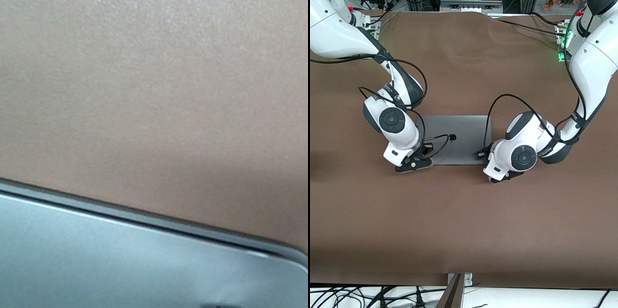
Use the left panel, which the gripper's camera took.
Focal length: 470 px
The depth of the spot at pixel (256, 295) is 15.9 cm.
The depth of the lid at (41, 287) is 17.8 cm.
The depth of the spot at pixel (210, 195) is 16.9 cm.
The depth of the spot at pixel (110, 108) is 17.4 cm.
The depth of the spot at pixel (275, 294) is 15.8 cm.
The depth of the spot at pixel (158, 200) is 17.4 cm.
